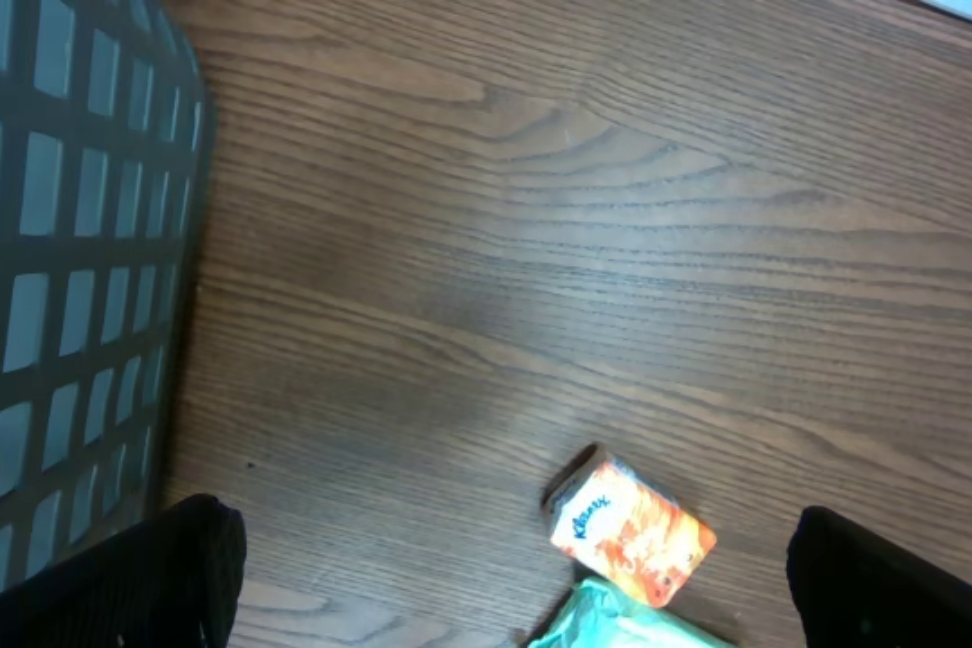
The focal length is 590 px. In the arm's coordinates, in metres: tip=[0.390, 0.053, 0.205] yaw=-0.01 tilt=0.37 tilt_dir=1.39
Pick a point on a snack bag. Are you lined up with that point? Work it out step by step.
Snack bag: at (621, 528)
Spot straight below the gripper: (479, 354)
Error right in the image ≈ 0.072 m
Error up in the image ≈ -0.084 m
Image right, in the arm's axes = (cos(yaw), sin(yaw)) = (cos(-0.01), sin(-0.01)) = (1.000, -0.010)
Image up, in the arm's axes = (-sin(yaw), cos(yaw)) = (0.010, 1.000)
Move = error right × image right + error up × image up = 0.072 × (1.000, -0.010) + (-0.084) × (0.010, 1.000) = (0.071, -0.085) m
Goal = tip + move = (0.390, 0.053) + (0.071, -0.085) = (0.461, -0.032) m
Distance to move = √(0.071² + (-0.085)²) = 0.111 m
Lined up (within 0.02 m)? 0.111 ≥ 0.02, so no
